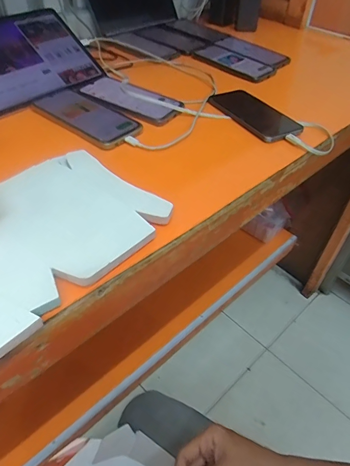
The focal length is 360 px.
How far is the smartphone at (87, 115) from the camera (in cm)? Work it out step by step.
Edge pixels: (38, 99), (123, 141)
Physical size across the line of sight ≈ 14.4 cm
Size in the image = sqrt((123 - 38)^2 + (141 - 99)^2) = 95 px
Depth = focal length * physical size / size in the image = 360 * 14.4 / 95 = 54.6 cm
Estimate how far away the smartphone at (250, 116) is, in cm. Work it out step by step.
Edge pixels: (211, 95), (284, 139)
Physical size across the line of sight ≈ 14.0 cm
Size in the image = sqrt((284 - 211)^2 + (139 - 95)^2) = 85 px
Depth = focal length * physical size / size in the image = 360 * 14.0 / 85 = 59.3 cm
